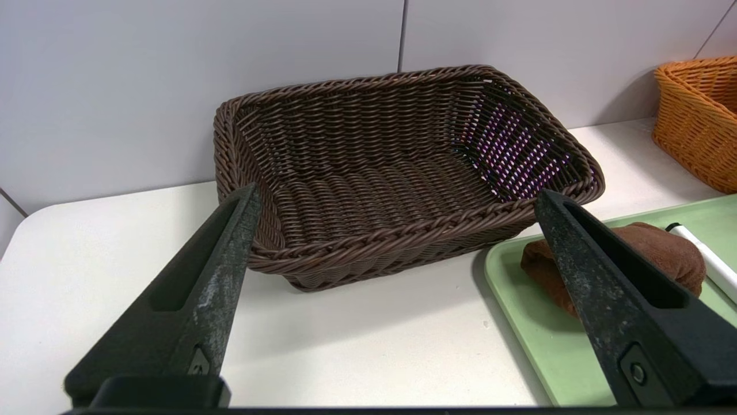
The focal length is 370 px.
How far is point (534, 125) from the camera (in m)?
0.349
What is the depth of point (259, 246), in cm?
23.6
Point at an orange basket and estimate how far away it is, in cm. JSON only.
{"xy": [700, 104], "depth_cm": 40.5}
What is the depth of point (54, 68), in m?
0.295
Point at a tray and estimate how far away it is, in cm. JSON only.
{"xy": [575, 345], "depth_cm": 30.0}
